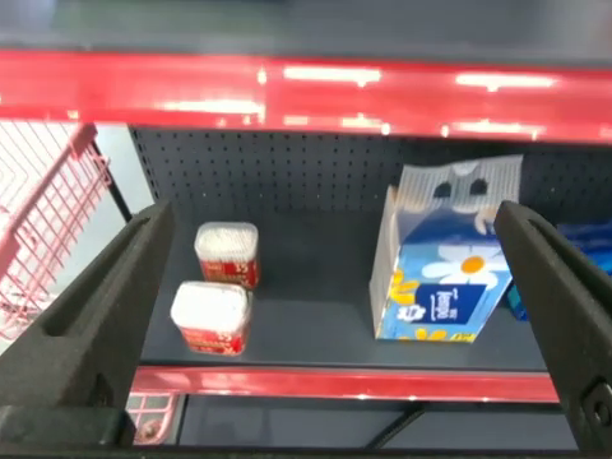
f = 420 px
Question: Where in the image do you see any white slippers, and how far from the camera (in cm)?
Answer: White slippers not found.

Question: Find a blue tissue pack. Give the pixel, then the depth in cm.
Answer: (448, 267), 44.6 cm

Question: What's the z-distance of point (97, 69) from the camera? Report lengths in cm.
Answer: 24.2

